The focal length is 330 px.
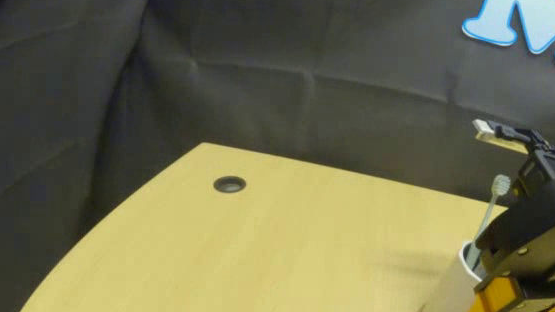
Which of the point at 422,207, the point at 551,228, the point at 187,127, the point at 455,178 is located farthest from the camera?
the point at 187,127

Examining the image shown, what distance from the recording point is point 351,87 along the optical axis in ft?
2.512

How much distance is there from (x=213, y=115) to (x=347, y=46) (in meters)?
0.414

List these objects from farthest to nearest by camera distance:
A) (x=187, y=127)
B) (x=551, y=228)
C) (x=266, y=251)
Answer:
(x=187, y=127), (x=266, y=251), (x=551, y=228)

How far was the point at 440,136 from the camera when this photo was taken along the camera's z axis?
724 mm

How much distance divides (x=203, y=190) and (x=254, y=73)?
0.385 metres

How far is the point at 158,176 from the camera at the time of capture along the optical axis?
0.679m

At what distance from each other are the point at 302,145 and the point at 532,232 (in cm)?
73.3

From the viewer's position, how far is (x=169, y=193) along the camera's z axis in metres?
0.613

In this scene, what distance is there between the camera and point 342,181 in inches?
27.53

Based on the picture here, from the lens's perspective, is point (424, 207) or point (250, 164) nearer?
point (424, 207)

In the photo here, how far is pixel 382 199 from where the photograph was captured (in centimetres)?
63.4

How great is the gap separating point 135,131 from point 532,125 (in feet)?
3.848

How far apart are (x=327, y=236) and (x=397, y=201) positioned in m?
0.220

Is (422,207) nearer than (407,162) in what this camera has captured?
Yes

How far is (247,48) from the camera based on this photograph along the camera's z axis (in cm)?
82.0

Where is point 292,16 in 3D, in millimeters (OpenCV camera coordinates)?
(3, -405, 761)

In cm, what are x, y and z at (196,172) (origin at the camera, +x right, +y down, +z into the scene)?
(-18.2, 3.3, 70.3)

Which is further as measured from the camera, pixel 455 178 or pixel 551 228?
pixel 455 178

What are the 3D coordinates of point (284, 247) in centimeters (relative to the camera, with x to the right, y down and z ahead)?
(0.6, 15.4, 46.7)

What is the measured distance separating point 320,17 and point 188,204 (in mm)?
567

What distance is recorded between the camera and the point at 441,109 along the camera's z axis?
27.76 inches

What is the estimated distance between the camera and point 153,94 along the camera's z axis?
0.946m
